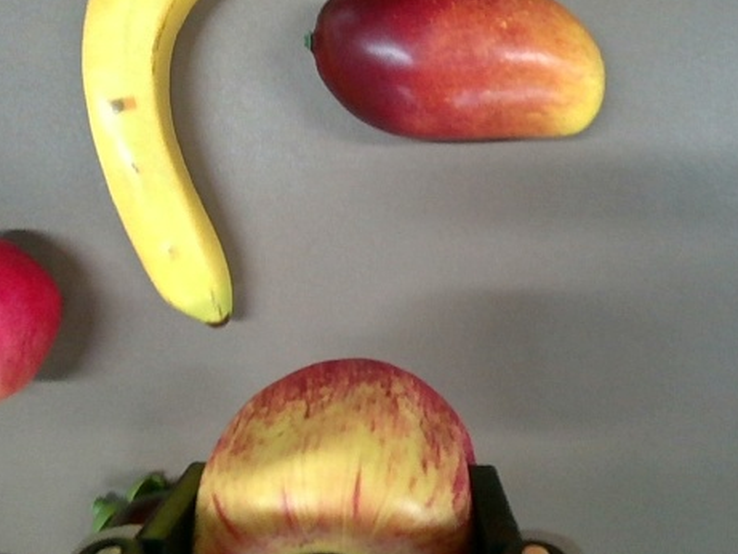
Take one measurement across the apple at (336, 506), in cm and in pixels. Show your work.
Actual span ≈ 5.6 cm
Opposite edges: (196, 506), (471, 506)
Span in the image = 471 - 196 = 275 px
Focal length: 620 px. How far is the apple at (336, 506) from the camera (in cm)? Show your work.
Distance = focal length × actual span / span in the image = 620 × 5.6 / 275 = 12.6 cm
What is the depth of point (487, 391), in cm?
31.9
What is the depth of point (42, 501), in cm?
34.2
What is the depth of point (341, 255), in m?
0.31
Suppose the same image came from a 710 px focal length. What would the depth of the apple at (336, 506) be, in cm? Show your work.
Distance = focal length × actual span / span in the image = 710 × 5.6 / 275 = 14.5 cm
